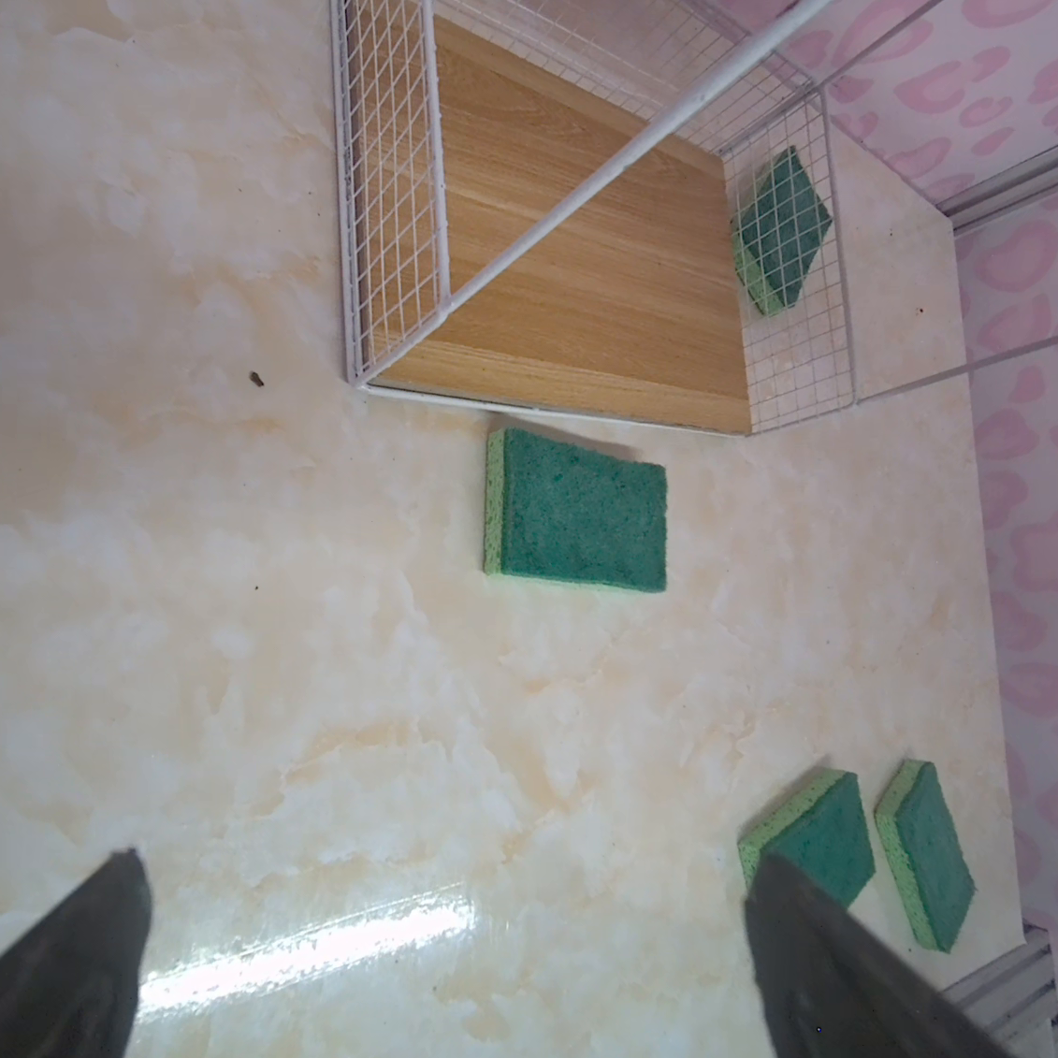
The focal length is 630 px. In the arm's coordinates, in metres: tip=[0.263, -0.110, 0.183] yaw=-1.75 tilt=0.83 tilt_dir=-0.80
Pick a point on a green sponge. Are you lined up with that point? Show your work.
Green sponge: at (574, 505)
Where the gripper would land, going straight down: (201, 742)
Error right in the picture ≈ 0.173 m
Error up in the picture ≈ 0.100 m
Picture right, in the arm's axes = (cos(yaw), sin(yaw)) = (cos(-1.75), sin(-1.75)) = (-0.178, -0.984)
Picture up, in the arm's axes = (-sin(yaw), cos(yaw)) = (0.984, -0.178)
Move = error right * picture right + error up * picture up = 0.173 * (-0.178, -0.984) + 0.100 * (0.984, -0.178) = (0.068, -0.188) m
Target = tip + move = (0.263, -0.110) + (0.068, -0.188) = (0.331, -0.298) m
Length of the move = sqrt(0.068^2 + (-0.188)^2) = 0.200 m
Lined up (within 0.02 m)? 0.200 >= 0.02, so no
